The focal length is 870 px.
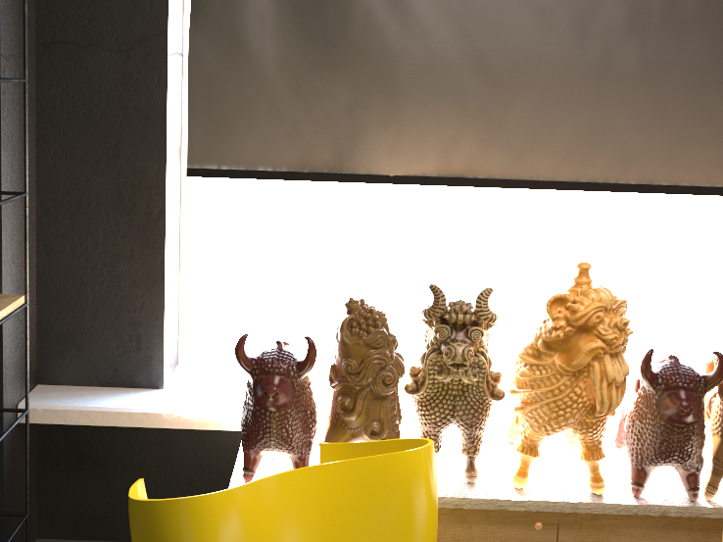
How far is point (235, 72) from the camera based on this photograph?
2.79 meters

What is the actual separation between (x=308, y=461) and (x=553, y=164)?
49.6 inches

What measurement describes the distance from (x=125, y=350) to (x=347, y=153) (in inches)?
40.0

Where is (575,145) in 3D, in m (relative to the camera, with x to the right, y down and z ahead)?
(0.71, -0.42, 2.88)

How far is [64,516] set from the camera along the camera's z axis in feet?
10.2

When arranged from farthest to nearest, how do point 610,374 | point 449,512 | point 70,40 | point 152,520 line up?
point 70,40, point 449,512, point 610,374, point 152,520

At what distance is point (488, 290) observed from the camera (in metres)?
2.32

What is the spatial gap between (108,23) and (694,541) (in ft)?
7.70

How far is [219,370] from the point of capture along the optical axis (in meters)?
3.23

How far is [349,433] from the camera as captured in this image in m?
2.40

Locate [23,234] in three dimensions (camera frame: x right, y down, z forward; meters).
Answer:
(-1.10, -0.12, 2.78)

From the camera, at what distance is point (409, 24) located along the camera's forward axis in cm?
276

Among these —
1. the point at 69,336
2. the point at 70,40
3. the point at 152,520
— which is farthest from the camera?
the point at 69,336

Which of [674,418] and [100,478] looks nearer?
[674,418]

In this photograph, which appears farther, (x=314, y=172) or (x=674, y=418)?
(x=314, y=172)

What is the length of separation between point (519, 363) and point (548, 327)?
152 mm

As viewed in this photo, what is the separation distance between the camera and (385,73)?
277 cm

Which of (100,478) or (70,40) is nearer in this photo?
(70,40)

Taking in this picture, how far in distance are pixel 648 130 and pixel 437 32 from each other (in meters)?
0.77

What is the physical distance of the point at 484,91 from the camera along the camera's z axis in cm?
282

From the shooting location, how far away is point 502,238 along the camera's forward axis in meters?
3.23

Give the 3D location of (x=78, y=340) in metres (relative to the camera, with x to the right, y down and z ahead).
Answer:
(-0.97, 0.24, 2.98)

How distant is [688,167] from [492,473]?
1212 mm
